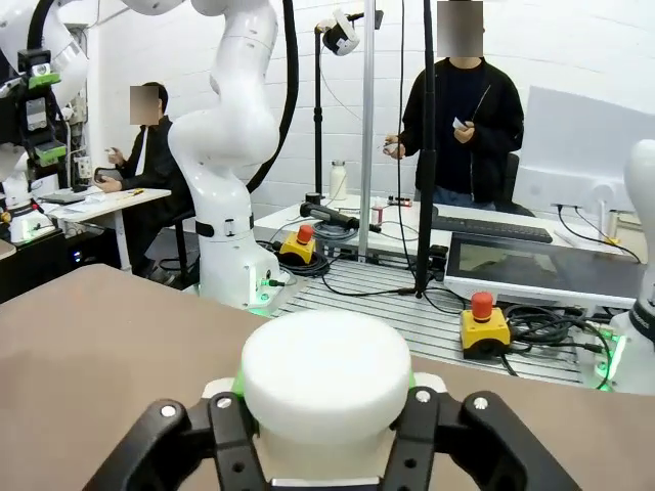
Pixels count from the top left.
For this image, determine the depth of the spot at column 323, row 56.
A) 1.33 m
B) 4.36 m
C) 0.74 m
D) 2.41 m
D)

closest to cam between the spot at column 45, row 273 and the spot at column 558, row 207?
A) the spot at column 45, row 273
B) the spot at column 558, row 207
B)

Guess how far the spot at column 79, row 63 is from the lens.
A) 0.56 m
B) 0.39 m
B)

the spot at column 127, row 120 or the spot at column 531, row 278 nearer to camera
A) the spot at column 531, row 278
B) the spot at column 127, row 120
A)

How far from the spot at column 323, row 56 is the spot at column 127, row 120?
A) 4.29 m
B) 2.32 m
B)

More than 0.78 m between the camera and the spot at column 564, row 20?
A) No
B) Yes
B)

